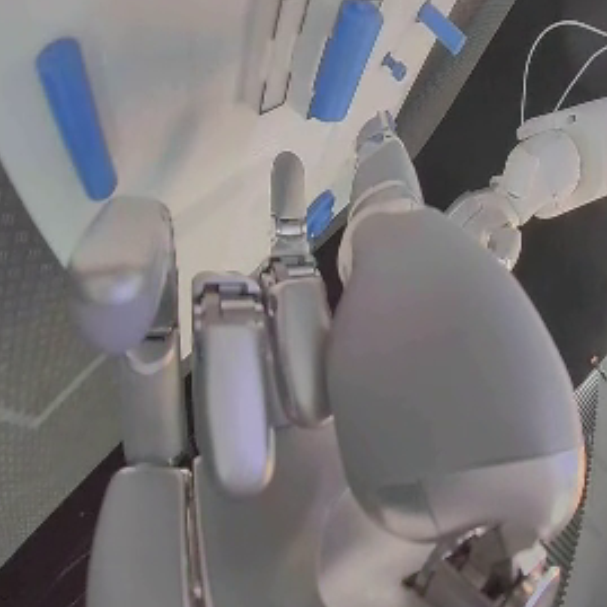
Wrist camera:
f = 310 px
* **d(pixel (89,111), pixel (353,104)) (m):** 0.221
* **pixel (89,111) or pixel (556,247) in front:** pixel (89,111)
* **depth at pixel (122,32) (m):** 0.076
* **pixel (224,247) camera depth (m):** 0.251
* **depth to pixel (353,104) (m):** 0.241
* **pixel (285,73) depth (m):** 0.135
* **pixel (156,127) distance to camera (m):** 0.117
* **straight-line distance pixel (122,32) to pixel (224,247) (m):** 0.178
